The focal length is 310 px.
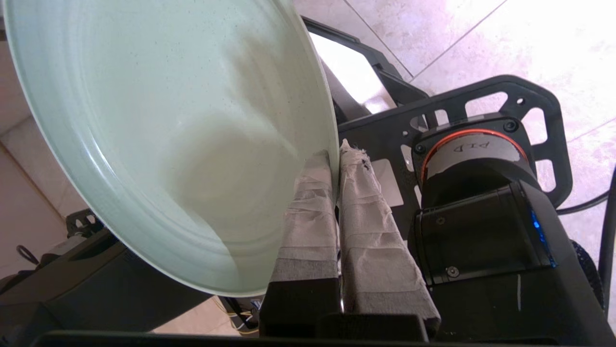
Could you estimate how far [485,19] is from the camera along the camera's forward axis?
0.62m

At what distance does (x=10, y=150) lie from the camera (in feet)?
4.62

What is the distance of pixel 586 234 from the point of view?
0.77m

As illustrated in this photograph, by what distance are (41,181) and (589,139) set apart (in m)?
2.05

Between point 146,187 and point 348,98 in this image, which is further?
point 348,98

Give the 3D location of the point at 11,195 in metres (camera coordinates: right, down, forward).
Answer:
(-1.356, 0.104, 1.389)

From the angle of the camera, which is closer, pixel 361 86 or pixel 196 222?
pixel 196 222

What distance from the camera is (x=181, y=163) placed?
0.683 feet

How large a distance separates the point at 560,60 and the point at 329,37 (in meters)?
0.48

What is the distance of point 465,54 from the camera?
0.66 m

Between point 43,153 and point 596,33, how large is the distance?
1885mm

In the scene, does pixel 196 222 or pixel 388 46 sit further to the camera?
pixel 388 46

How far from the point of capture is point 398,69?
711 mm

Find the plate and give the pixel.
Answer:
[169, 125]

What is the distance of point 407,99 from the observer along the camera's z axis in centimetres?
52.4

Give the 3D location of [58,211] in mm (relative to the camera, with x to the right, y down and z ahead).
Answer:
(-1268, 194, 1539)

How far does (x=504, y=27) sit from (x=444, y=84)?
5.91 inches

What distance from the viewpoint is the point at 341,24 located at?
705mm
